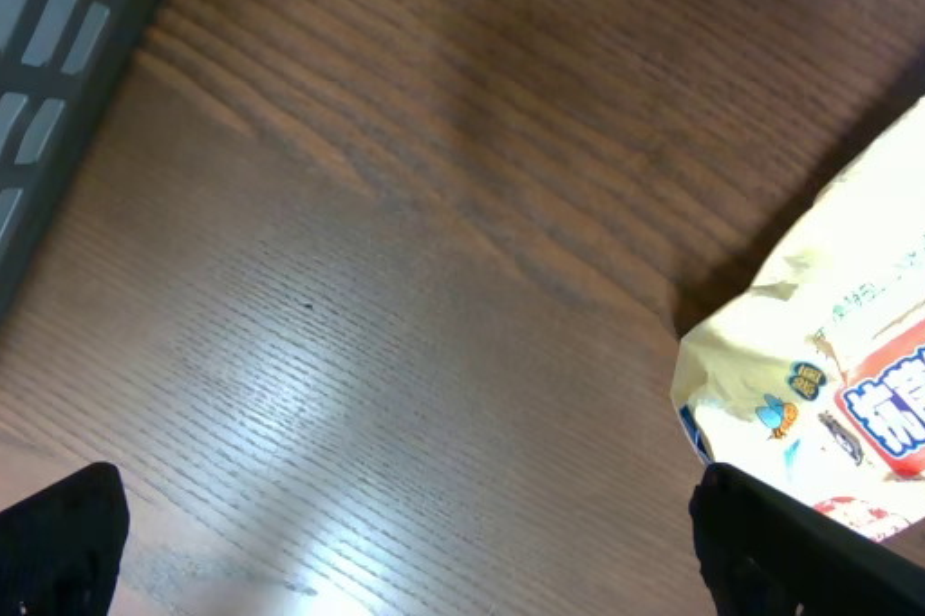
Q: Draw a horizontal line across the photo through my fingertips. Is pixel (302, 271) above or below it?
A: Above
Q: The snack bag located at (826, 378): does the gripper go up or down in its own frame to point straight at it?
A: Down
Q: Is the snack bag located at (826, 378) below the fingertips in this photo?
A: No
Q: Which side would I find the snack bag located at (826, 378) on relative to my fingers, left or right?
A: right
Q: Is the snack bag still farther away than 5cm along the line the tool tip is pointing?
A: Yes
